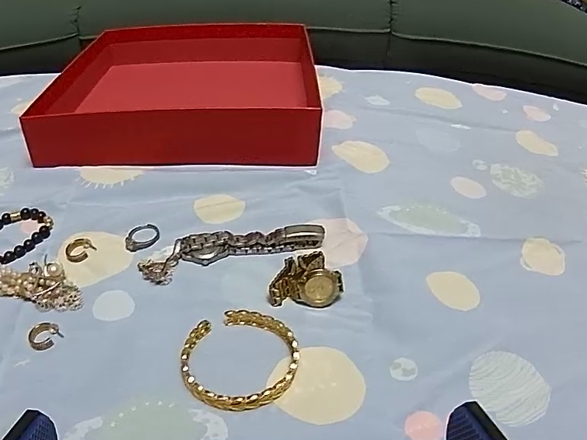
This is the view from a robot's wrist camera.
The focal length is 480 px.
How wide should I open the fingers to get around the gold watch at (305, 281)? Answer in centimeters.
3.9cm
Identify whichever of the red box at (179, 92) and the gold watch at (305, 281) lies farther from the camera.
the red box
